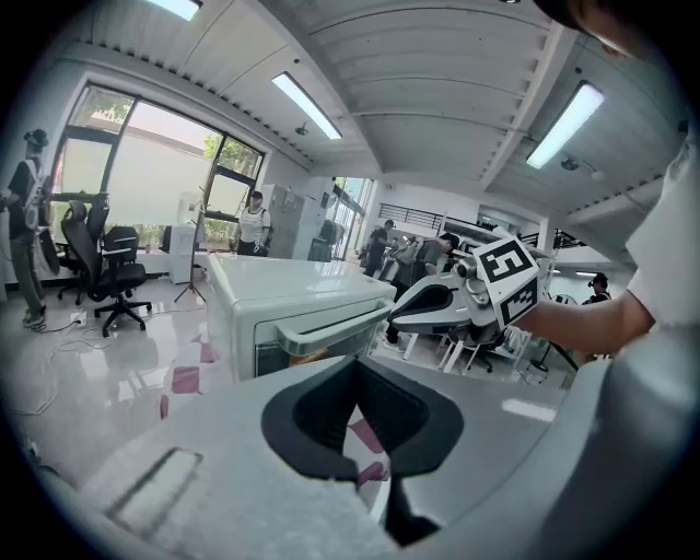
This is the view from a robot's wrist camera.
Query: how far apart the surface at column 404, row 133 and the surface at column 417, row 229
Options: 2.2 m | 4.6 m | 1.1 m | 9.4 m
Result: 2.2 m
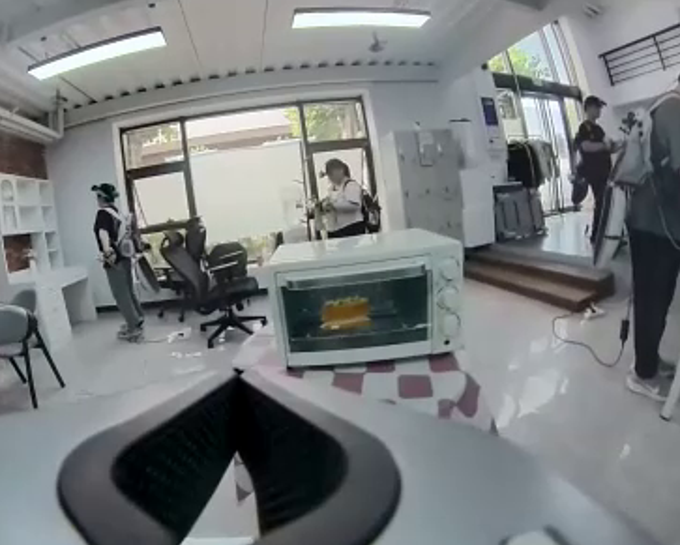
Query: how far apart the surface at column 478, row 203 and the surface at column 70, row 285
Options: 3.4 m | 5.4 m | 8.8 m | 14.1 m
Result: 5.4 m
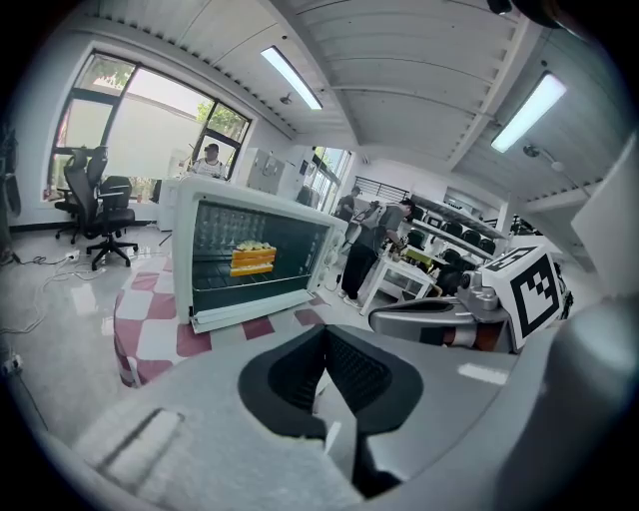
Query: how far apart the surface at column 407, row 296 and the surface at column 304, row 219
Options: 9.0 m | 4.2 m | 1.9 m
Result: 1.9 m
